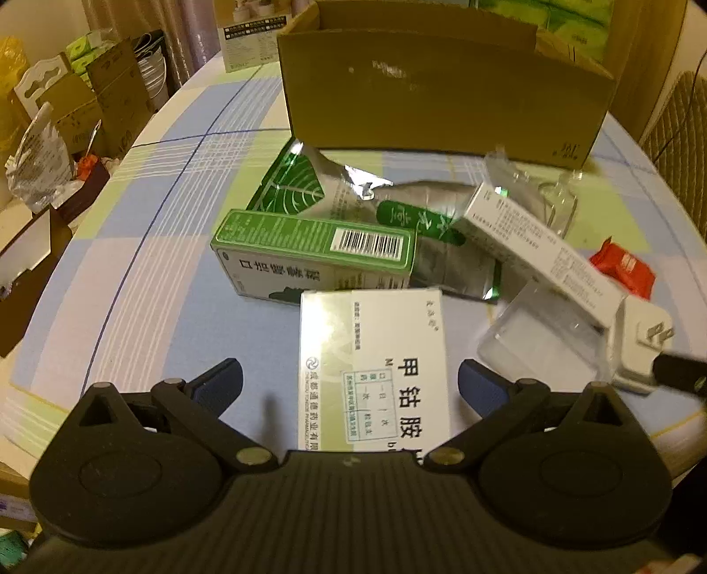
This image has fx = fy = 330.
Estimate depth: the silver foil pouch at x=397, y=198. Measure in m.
0.222 metres
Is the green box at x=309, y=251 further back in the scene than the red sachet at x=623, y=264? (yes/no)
No
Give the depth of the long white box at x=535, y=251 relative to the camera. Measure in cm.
17.6 centimetres
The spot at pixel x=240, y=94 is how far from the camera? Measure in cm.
43.6 centimetres
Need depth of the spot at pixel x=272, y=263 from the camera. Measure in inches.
7.5 inches
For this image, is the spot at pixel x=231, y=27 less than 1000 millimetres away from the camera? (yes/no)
Yes
